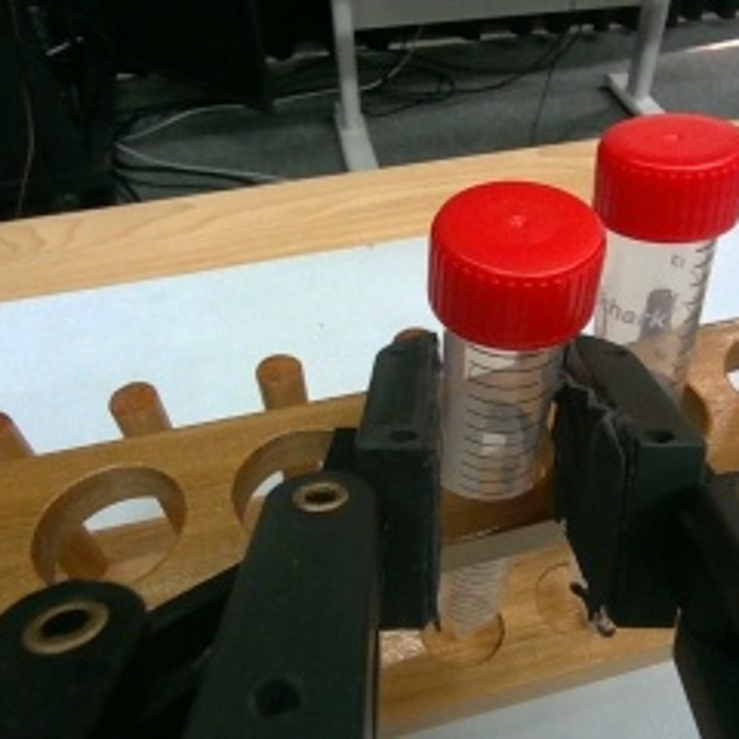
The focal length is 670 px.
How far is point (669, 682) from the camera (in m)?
0.168
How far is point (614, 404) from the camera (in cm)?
7.9
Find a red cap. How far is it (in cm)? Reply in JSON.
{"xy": [515, 244], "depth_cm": 6.9}
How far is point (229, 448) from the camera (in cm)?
11.3
